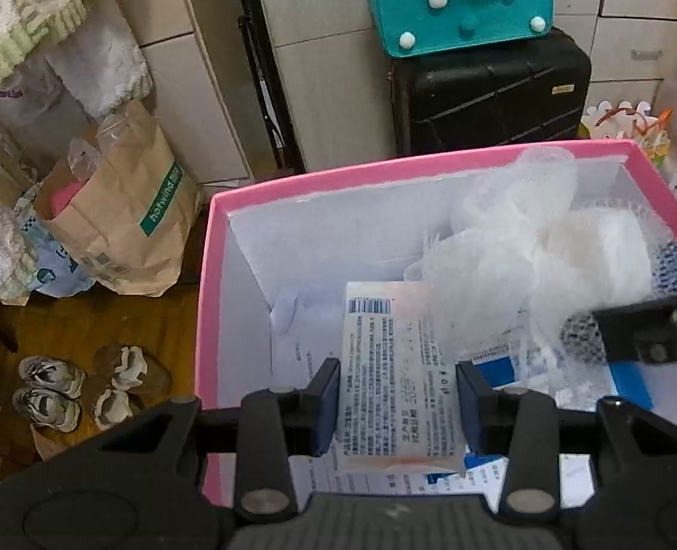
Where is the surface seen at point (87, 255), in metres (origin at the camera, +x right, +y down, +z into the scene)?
(-0.509, -0.036, 0.811)

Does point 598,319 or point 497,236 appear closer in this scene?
point 598,319

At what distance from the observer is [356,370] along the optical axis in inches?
5.94

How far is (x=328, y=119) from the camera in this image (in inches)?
37.24

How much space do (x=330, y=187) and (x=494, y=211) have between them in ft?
0.25

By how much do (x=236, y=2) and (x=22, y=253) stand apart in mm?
760

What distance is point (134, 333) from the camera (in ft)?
3.58

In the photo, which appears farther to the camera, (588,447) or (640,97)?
(640,97)

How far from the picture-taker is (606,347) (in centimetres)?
10.7

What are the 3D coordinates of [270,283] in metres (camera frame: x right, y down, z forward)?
(-0.037, 0.005, 0.247)

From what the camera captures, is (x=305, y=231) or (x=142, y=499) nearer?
(x=142, y=499)

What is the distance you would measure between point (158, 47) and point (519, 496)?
106.2 cm

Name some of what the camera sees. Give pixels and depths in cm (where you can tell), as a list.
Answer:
- pouf [542, 248]: 13.0 cm
- brown paper bag [117, 217]: 80.3 cm
- black suitcase [487, 96]: 67.3 cm
- blue wipes pack [499, 369]
- white tissue pack [397, 376]: 14.8 cm
- open pink box [294, 182]: 19.1 cm

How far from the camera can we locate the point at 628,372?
0.668 ft

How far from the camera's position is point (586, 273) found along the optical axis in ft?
0.38

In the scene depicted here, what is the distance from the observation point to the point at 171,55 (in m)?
0.89

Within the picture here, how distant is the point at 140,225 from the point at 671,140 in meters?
1.30

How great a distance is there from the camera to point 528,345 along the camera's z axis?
0.420ft
